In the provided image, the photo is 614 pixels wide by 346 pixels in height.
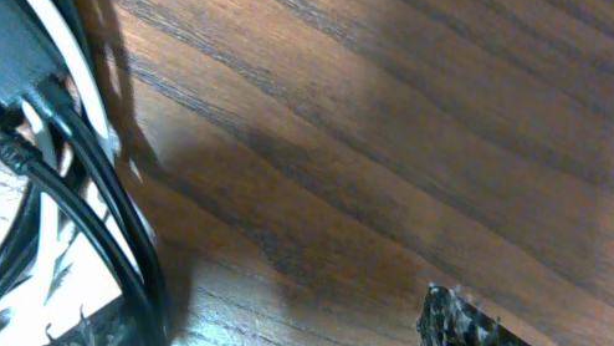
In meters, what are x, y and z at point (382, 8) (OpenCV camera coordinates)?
(0.016, -0.036, 0.091)

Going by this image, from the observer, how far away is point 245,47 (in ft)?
0.287

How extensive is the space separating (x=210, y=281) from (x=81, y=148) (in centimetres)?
4.1

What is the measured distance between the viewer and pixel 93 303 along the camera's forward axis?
0.295 feet

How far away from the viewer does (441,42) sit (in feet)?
0.307

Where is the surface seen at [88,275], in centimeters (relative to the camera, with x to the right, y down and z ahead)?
(-5.1, 2.4, 8.9)

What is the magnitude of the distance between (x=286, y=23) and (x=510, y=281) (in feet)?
0.273

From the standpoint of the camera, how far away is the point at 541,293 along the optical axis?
0.106 metres

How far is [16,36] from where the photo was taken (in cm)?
7.3

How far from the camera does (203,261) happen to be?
3.65 inches

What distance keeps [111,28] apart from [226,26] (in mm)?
24

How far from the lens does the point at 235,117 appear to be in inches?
3.52

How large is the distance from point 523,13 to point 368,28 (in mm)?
35

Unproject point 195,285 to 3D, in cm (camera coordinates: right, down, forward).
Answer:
(-2.7, 2.7, 9.3)

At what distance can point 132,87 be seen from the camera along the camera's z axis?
8.5 cm

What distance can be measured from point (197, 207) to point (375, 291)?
4.8cm

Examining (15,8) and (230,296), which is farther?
(230,296)

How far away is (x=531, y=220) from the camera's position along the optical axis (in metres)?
0.103

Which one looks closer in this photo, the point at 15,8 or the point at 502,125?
the point at 15,8
